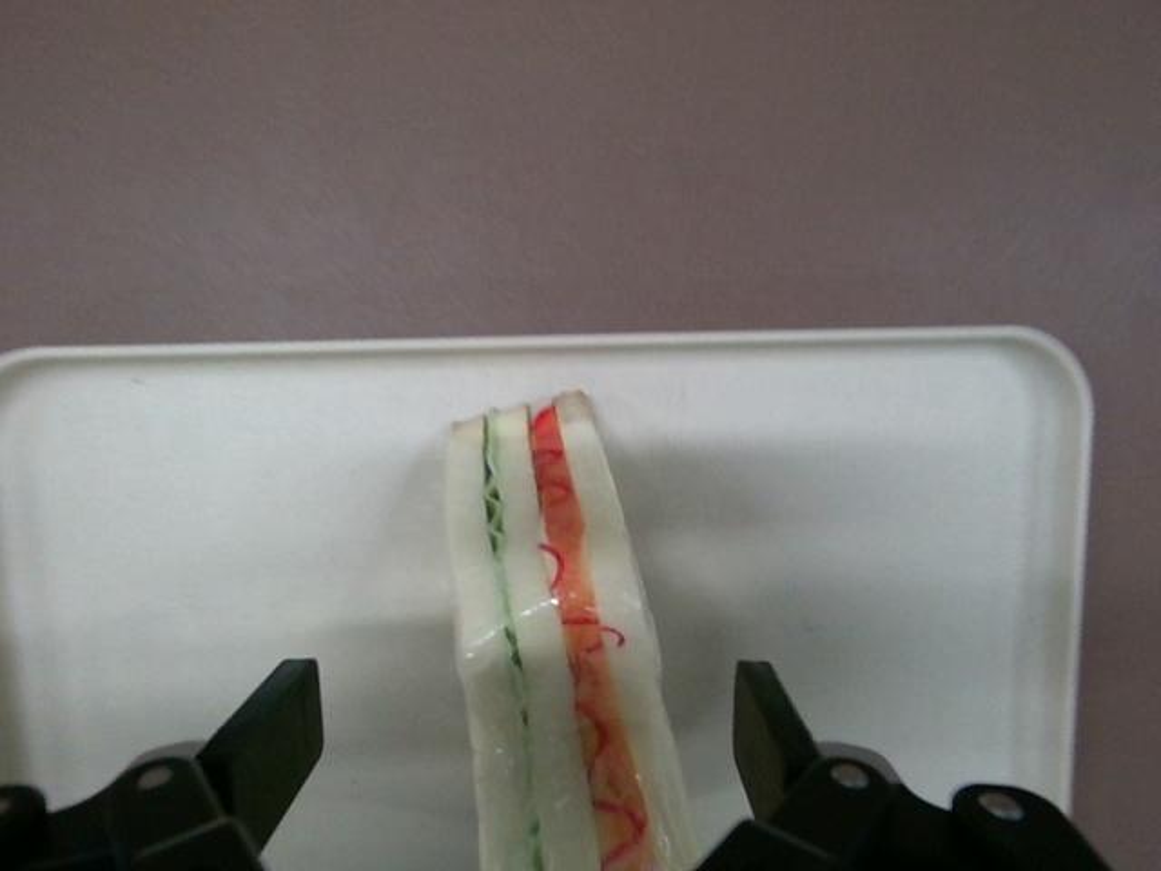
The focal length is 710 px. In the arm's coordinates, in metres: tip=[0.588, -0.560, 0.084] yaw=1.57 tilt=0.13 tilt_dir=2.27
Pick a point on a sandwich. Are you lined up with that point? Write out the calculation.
Sandwich: at (554, 636)
Going straight down, the gripper lands at: (532, 656)
Error right in the image ≈ 0.006 m
Error up in the image ≈ 0.003 m
Image right, in the arm's axes = (cos(yaw), sin(yaw)) = (cos(1.57), sin(1.57)) = (0.001, 1.000)
Image up, in the arm's axes = (-sin(yaw), cos(yaw)) = (-1.000, 0.001)
Move = error right × image right + error up × image up = 0.006 × (0.001, 1.000) + 0.003 × (-1.000, 0.001) = (-0.003, 0.006) m
Target = tip + move = (0.588, -0.560) + (-0.003, 0.006) = (0.585, -0.554) m
Length of the move = √((-0.003)² + 0.006²) = 0.007 m
Lined up (within 0.02 m)? 0.007 < 0.02, so yes
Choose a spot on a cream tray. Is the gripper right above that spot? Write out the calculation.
Cream tray: at (220, 472)
Going straight down, the gripper lands at: (532, 656)
Error right in the image ≈ -0.099 m
Error up in the image ≈ 0.039 m
Image right, in the arm's axes = (cos(yaw), sin(yaw)) = (cos(1.57), sin(1.57)) = (0.001, 1.000)
Image up, in the arm's axes = (-sin(yaw), cos(yaw)) = (-1.000, 0.001)
Move = error right × image right + error up × image up = -0.099 × (0.001, 1.000) + 0.039 × (-1.000, 0.001) = (-0.039, -0.099) m
Target = tip + move = (0.588, -0.560) + (-0.039, -0.099) = (0.549, -0.659) m
Length of the move = √((-0.039)² + (-0.099)²) = 0.106 m
Lined up (within 0.02 m)? 0.106 ≥ 0.02, so no
